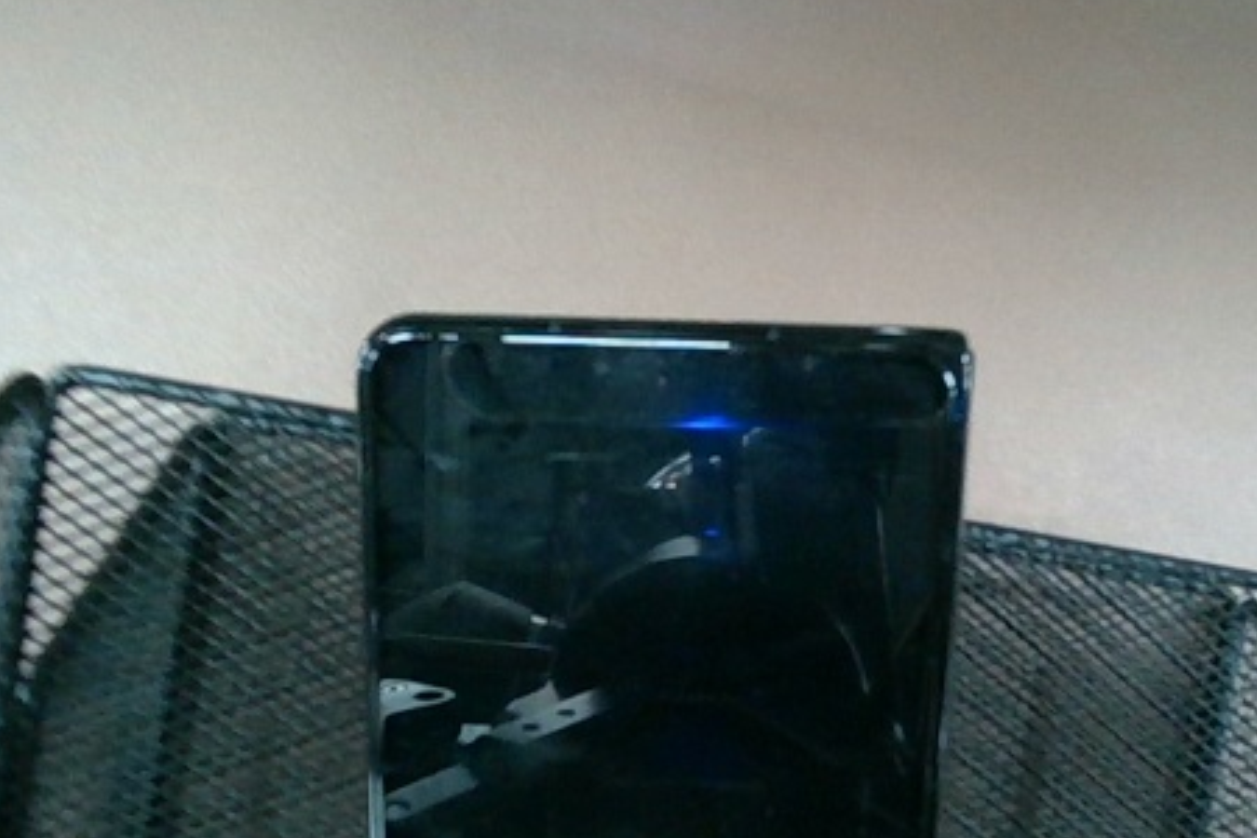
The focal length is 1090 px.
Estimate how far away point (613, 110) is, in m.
0.240
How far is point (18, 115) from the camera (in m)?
0.220
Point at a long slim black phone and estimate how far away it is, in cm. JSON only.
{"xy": [660, 543], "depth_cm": 13.6}
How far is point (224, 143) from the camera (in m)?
0.227
